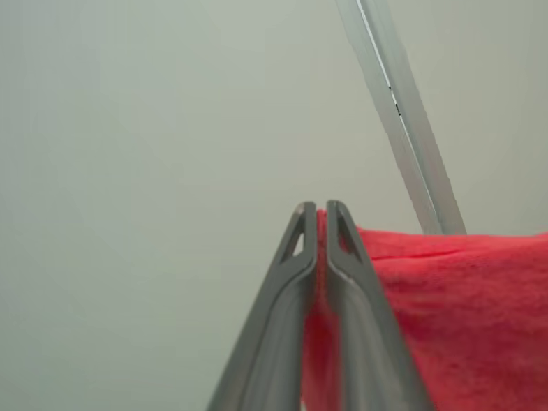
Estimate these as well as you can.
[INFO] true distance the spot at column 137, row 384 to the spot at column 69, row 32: 58.2 cm
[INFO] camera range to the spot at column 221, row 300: 58.4 cm
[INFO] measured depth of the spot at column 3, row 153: 56.1 cm
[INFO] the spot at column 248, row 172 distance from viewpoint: 56.2 cm
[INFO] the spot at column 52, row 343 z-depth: 59.6 cm
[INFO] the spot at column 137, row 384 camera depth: 60.7 cm
